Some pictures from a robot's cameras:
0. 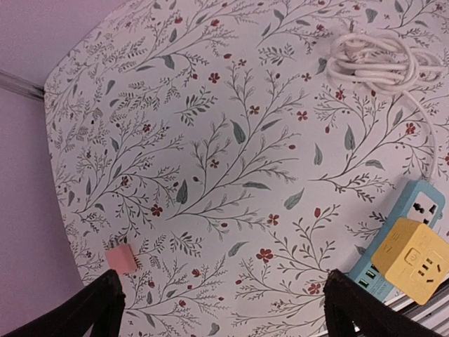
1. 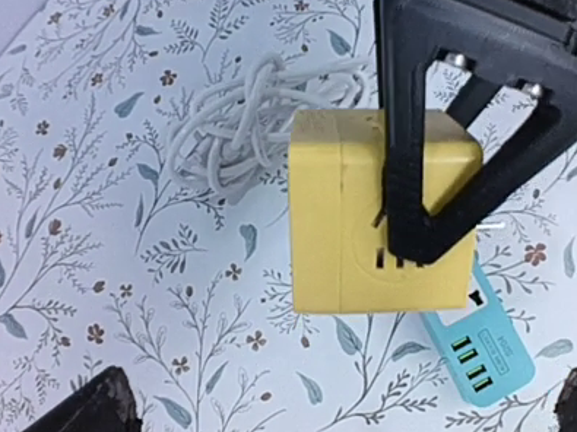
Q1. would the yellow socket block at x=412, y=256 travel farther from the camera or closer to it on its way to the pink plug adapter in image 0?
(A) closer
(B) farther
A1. B

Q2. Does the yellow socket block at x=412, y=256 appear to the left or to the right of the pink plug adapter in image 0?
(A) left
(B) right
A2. B

